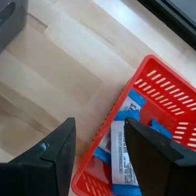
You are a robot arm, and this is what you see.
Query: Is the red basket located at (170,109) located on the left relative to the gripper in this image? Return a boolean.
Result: false
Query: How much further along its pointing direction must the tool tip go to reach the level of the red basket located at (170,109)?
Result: 0.118 meters
